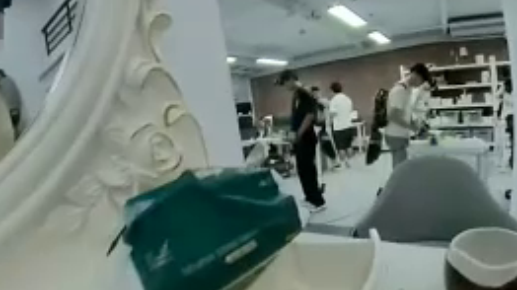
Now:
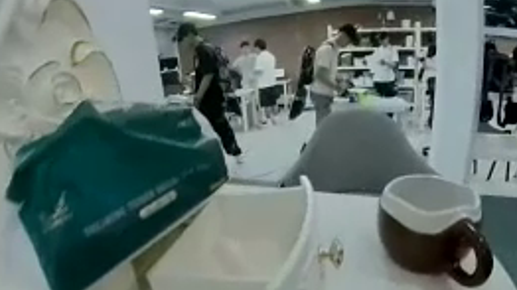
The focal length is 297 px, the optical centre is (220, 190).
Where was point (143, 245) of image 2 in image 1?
[226, 285]
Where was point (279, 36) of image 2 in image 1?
[351, 78]
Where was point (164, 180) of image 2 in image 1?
[246, 231]
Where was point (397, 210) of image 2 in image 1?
[461, 263]
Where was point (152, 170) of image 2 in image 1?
[237, 223]
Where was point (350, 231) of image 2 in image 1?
[416, 282]
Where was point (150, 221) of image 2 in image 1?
[234, 266]
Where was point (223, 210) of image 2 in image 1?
[297, 257]
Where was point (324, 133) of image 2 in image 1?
[399, 179]
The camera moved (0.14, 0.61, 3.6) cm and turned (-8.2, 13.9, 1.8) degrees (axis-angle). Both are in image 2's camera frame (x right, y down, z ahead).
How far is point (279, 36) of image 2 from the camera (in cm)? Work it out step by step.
In image 1: (351, 78)
Lens distortion: too large to triangulate
Depth ≈ 411.1 cm
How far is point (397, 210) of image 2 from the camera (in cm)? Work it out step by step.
In image 1: (461, 263)
Lens distortion: too large to triangulate
Depth ≈ 24.2 cm
